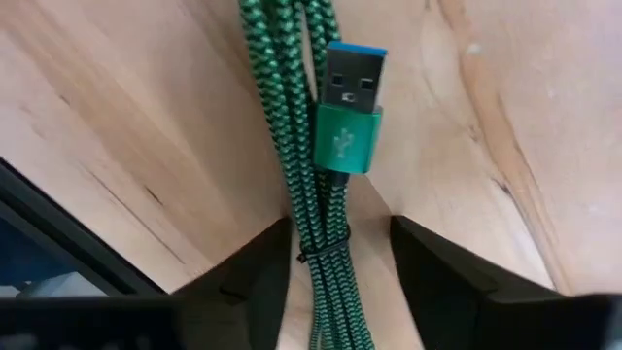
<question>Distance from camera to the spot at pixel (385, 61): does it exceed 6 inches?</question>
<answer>no</answer>
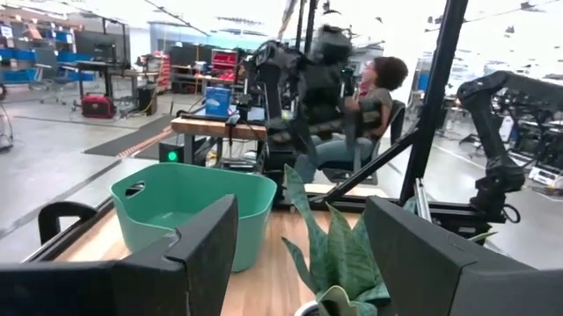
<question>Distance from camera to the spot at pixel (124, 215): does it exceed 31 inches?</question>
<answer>no</answer>
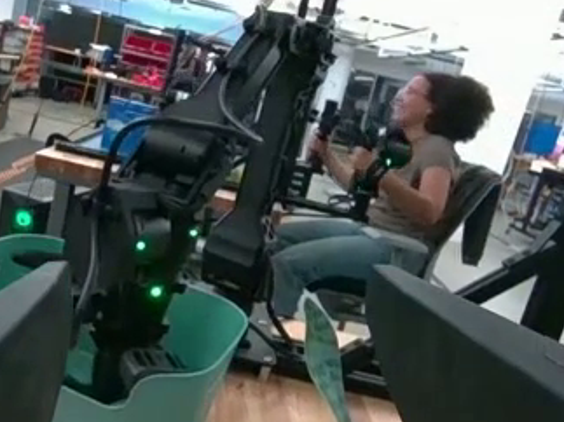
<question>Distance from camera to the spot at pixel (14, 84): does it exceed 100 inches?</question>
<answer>yes</answer>
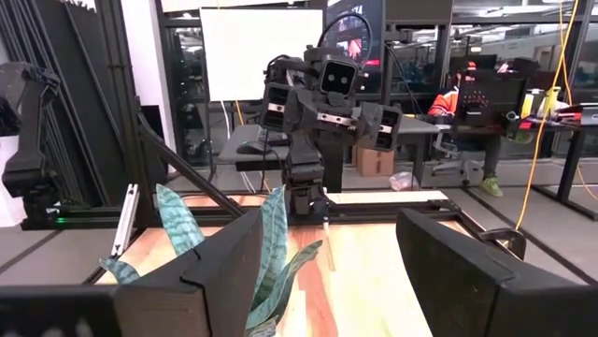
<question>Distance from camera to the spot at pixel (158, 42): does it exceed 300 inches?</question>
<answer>no</answer>
